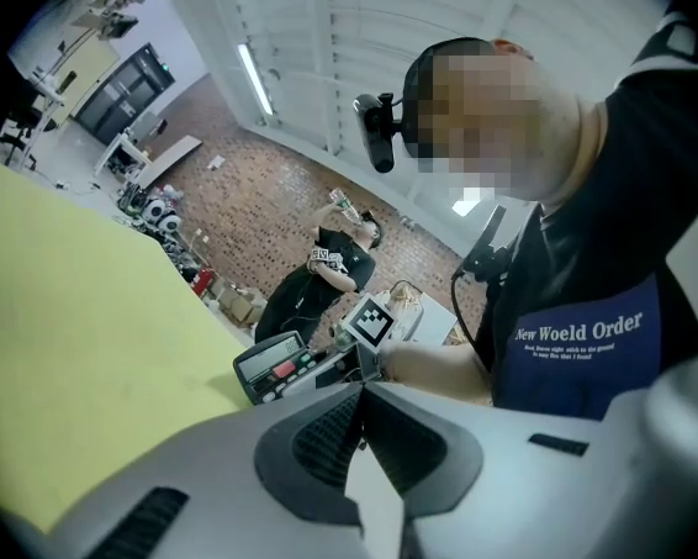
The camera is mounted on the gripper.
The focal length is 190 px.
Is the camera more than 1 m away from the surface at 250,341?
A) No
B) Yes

B

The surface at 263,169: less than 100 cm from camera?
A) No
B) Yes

A

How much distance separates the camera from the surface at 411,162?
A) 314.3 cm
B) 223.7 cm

B

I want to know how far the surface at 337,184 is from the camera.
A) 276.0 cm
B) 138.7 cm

A

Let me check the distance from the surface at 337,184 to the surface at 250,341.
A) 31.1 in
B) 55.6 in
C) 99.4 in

C

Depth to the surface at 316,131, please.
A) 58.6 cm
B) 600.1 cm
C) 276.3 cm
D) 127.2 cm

C

